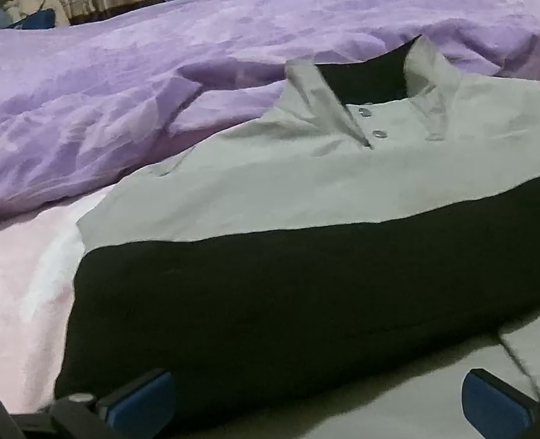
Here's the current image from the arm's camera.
Q: What is the distance between the camera and the shirt at (x=372, y=246)? Use m. Answer in a sentence.
A: The camera is 0.228 metres from the shirt at (x=372, y=246).
Q: Verify: point (x=51, y=143) has smaller depth from the camera than point (x=37, y=49). (yes/no)
A: yes
Q: Point (x=308, y=119) and point (x=37, y=49): distance? Use m. Tell me briefly.
A: Looks like 1.250 metres.
Q: how far the shirt at (x=372, y=246) from point (x=223, y=106)
Use m. Tell me briefly.
A: Just about 0.265 metres.
